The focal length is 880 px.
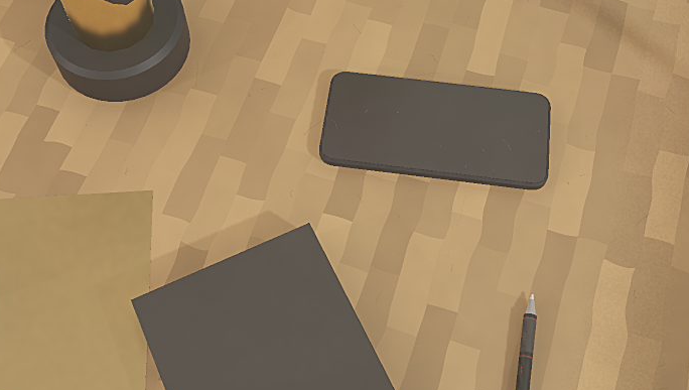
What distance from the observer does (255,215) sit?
0.570m

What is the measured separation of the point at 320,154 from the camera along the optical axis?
0.583 metres

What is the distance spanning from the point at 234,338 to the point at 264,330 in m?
0.018

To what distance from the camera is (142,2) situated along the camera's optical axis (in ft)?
1.872

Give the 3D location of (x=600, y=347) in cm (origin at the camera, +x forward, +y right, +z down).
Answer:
(53.2, 15.3, 9.1)

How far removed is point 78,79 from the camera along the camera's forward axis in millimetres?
588

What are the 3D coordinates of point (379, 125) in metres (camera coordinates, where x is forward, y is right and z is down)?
(0.592, 0.023, -0.047)

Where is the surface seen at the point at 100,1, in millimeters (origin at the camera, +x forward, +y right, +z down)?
(541, -152, -121)

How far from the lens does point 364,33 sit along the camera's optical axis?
2.087 feet

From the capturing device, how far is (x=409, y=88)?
0.605 m

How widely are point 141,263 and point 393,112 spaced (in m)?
0.195

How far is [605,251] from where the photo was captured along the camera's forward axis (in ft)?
1.837

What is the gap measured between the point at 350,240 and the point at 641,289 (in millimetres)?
183

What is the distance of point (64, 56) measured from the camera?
0.584 meters

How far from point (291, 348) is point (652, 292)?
0.225m

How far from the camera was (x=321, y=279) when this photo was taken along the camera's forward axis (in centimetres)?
52.8
